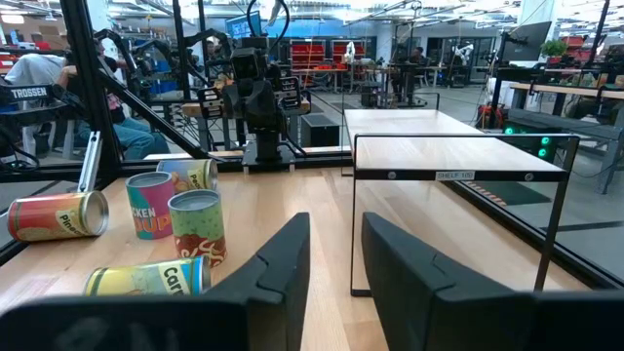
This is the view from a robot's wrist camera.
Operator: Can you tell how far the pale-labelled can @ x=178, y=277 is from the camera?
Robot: around 0.287 m
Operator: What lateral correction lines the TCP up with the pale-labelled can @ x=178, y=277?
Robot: 0.130 m left
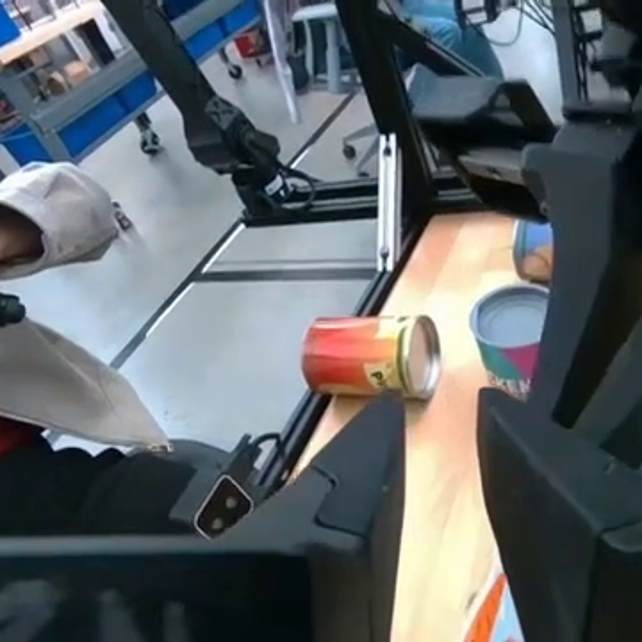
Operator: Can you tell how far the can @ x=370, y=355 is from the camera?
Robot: around 0.458 m
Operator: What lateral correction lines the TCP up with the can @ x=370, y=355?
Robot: 0.030 m left
